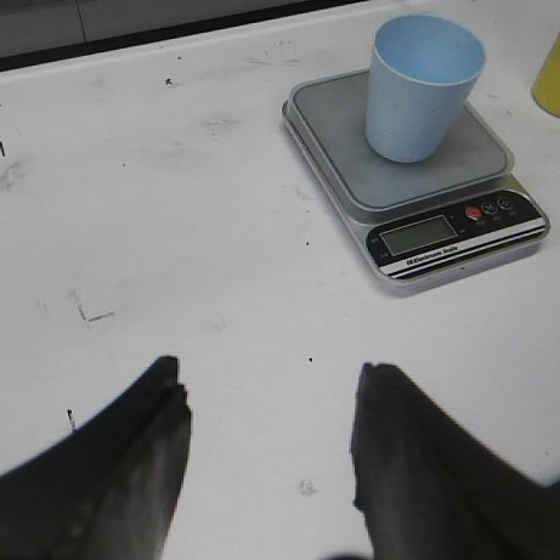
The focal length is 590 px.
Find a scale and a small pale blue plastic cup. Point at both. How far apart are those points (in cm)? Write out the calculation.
Scale: pixel (441, 219), depth: about 44.1 cm
Small pale blue plastic cup: pixel (426, 57), depth: about 43.2 cm
Offset in the image plane: about 11.7 cm
Depth offset = 44.1 - 43.2 = 0.9 cm
Straight-line distance = sqrt(offset in the image plane^2 + depth offset^2) = sqrt(11.7^2 + 0.9^2) = 11.7 cm
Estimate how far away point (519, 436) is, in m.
0.371
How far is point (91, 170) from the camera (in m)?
0.474
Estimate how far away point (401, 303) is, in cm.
42.2
